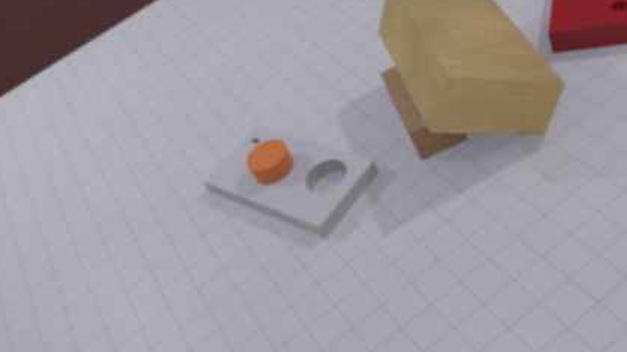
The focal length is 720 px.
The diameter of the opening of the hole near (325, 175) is 3.0 centimeters.
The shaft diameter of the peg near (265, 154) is 3.0 centimeters.
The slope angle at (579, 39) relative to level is 90°.
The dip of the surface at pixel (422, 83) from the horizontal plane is 58°.
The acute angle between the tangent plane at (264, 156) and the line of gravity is 90°.
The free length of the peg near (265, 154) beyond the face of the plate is 1.4 centimeters.
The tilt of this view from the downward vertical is 51°.
